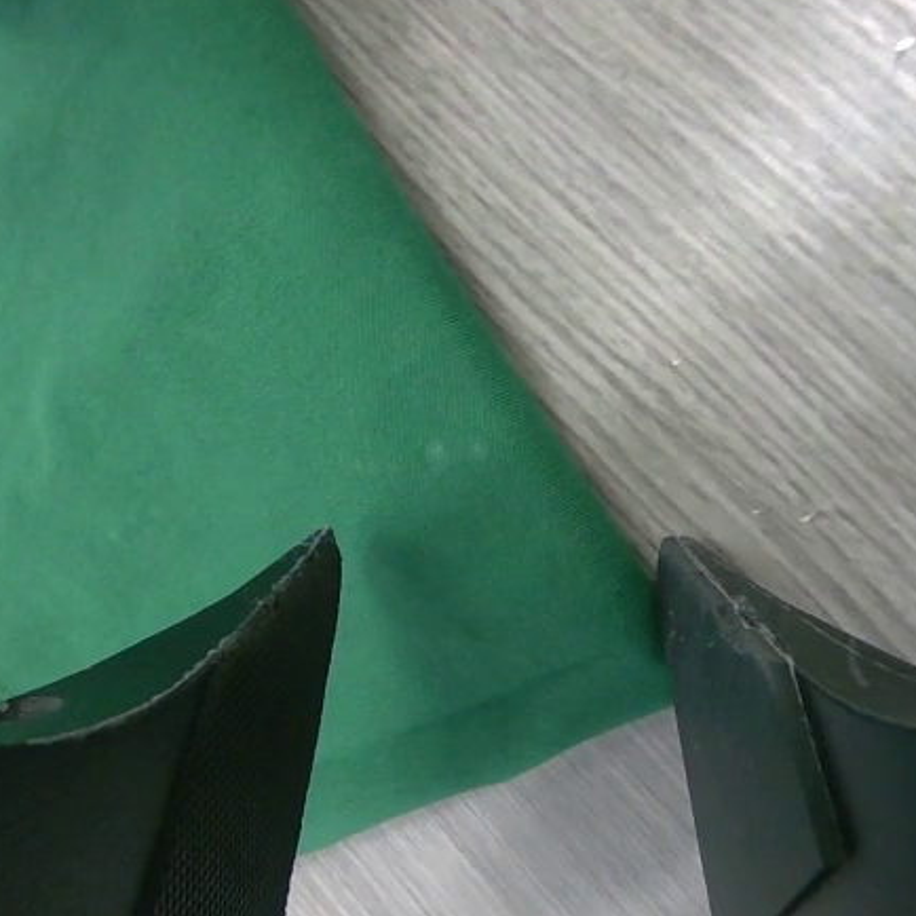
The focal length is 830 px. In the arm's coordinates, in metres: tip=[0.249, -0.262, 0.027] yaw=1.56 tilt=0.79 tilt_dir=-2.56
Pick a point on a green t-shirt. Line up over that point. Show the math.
Green t-shirt: pixel (169, 359)
Spot straight below the gripper: (539, 532)
Error right in the image ~ -0.090 m
Error up in the image ~ 0.028 m
Image right, in the arm's axes = (cos(yaw), sin(yaw)) = (cos(1.56), sin(1.56)) = (0.011, 1.000)
Image up, in the arm's axes = (-sin(yaw), cos(yaw)) = (-1.000, 0.011)
Move = error right * image right + error up * image up = -0.090 * (0.011, 1.000) + 0.028 * (-1.000, 0.011) = (-0.029, -0.090) m
Target = tip + move = (0.249, -0.262) + (-0.029, -0.090) = (0.220, -0.352) m
Length of the move = sqrt((-0.029)**2 + (-0.090)**2) = 0.095 m
Lined up to begin with (within 0.02 m)? 0.095 >= 0.02, so no
